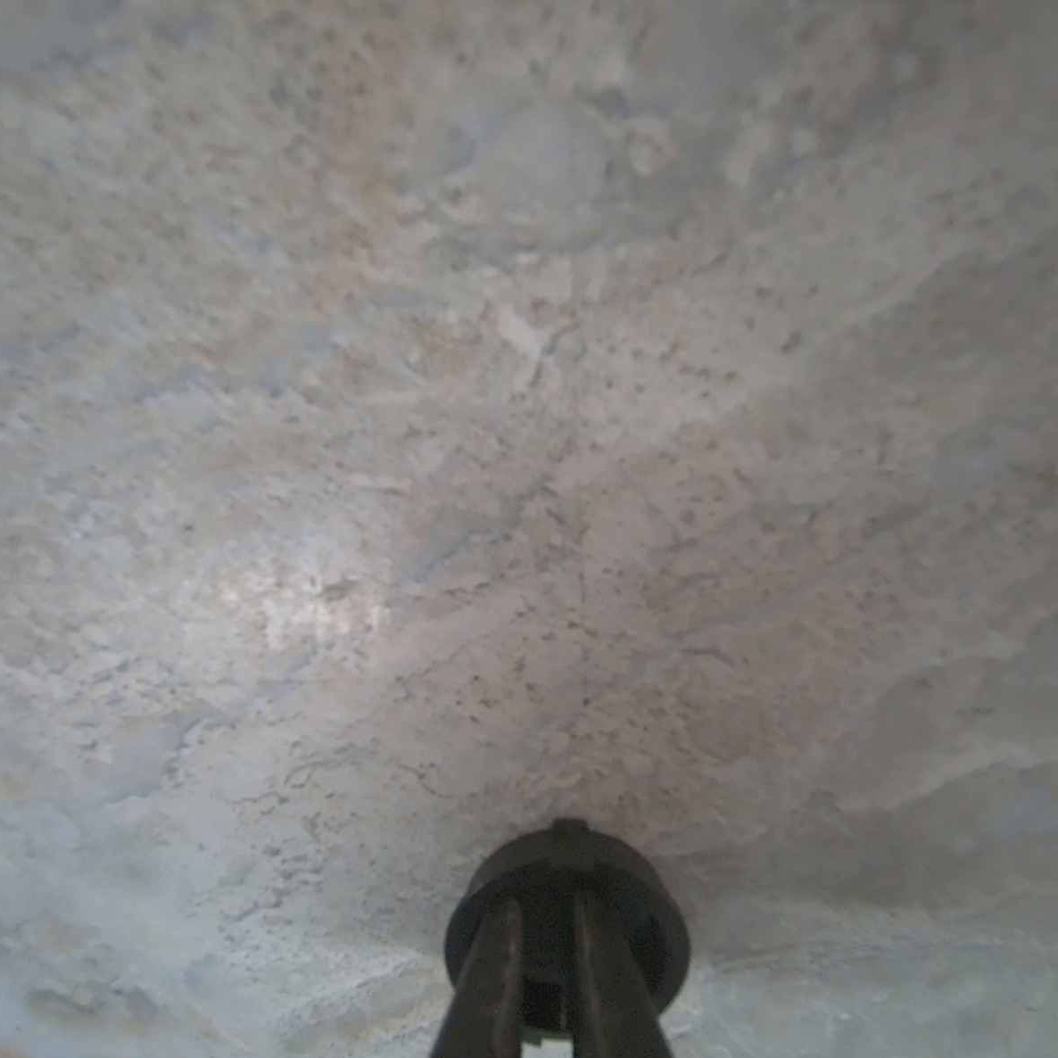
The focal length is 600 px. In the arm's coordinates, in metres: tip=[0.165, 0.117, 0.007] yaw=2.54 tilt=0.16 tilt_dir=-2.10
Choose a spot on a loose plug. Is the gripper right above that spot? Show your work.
Loose plug: at (566, 863)
Spot straight below the gripper: (548, 910)
Gap right in the picture ≈ 0.002 m
Gap up in the picture ≈ 0.011 m
Picture right, in the arm's axes = (cos(yaw), sin(yaw)) = (cos(2.54), sin(2.54)) = (-0.824, 0.566)
Picture up, in the arm's axes = (-sin(yaw), cos(yaw)) = (-0.566, -0.824)
Move = gap right × picture right + gap up × picture up = 0.002 × (-0.824, 0.566) + 0.011 × (-0.566, -0.824) = (-0.008, -0.008) m
Target = tip + move = (0.165, 0.117) + (-0.008, -0.008) = (0.157, 0.109) m
Distance to move = √((-0.008)² + (-0.008)²) = 0.011 m
Lined up (within 0.02 m)? 0.011 < 0.02, so yes
